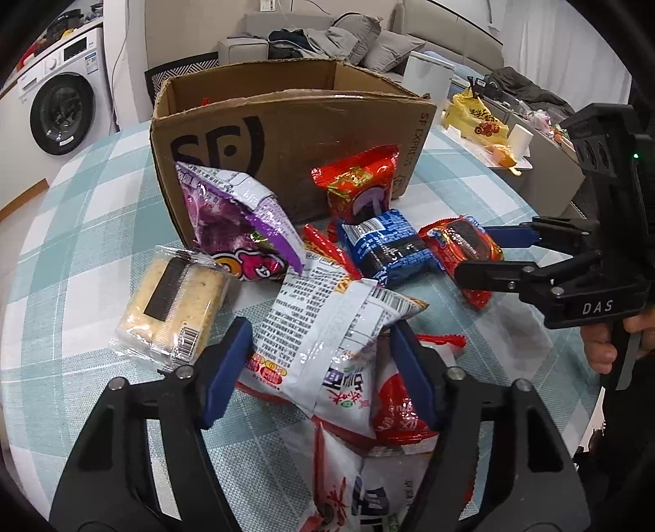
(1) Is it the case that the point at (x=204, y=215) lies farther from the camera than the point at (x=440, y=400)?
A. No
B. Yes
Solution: B
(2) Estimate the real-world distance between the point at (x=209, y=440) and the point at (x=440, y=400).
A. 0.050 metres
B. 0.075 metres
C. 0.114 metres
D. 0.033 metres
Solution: C
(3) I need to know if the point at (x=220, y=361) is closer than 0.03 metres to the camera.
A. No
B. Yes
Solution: A
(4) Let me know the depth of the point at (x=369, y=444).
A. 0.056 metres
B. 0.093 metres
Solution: B
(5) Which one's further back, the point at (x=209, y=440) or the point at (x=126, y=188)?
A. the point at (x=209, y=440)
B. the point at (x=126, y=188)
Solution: B
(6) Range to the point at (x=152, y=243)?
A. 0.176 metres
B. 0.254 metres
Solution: A
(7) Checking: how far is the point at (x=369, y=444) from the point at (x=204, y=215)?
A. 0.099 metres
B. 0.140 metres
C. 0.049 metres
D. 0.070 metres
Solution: B
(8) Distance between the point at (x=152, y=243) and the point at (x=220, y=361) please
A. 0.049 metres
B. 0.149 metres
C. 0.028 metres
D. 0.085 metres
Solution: B
